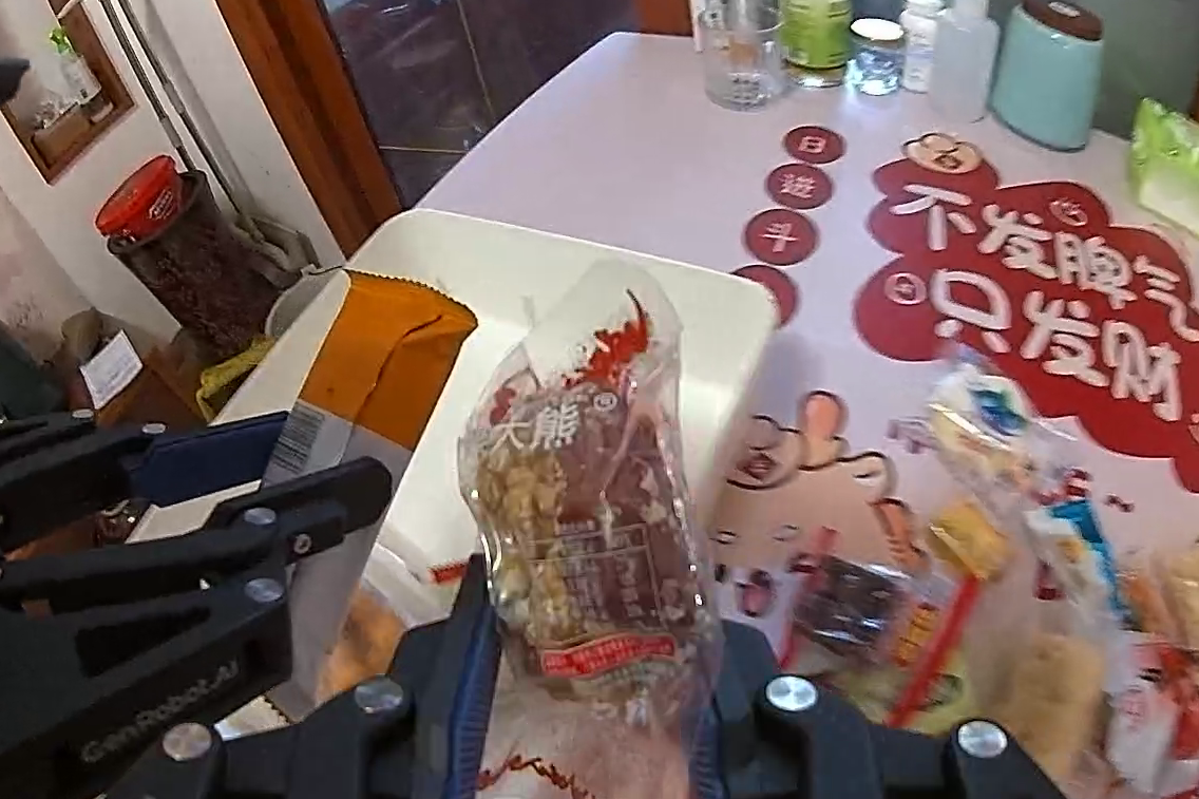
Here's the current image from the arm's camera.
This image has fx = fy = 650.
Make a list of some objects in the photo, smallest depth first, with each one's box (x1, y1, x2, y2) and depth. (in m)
1. clear drinking glass: [702, 19, 786, 110], 0.518 m
2. small glass jar: [846, 17, 905, 96], 0.519 m
3. red plastic container: [95, 155, 183, 242], 0.976 m

